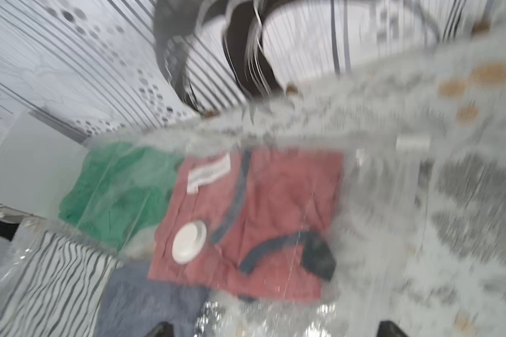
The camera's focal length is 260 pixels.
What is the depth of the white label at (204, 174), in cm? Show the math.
Actual span: about 8.0 cm
Endpoints: (187, 185), (230, 159)
Span in pixels = sqrt((230 - 187)^2 + (185 - 159)^2) = 50 px
Distance from the camera = focal length * actual span / span in pixels = 260 * 8.0 / 50 = 41.6 cm
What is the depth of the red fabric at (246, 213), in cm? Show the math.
Actual span: about 18.1 cm
Endpoints: (232, 293), (259, 147)
Span in pixels = sqrt((259 - 232)^2 + (293 - 147)^2) = 148 px
Distance from the camera = focal length * actual span / span in pixels = 260 * 18.1 / 148 = 31.8 cm
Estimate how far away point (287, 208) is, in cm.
30.9
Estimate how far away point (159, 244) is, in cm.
37.8
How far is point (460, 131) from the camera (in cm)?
27.7
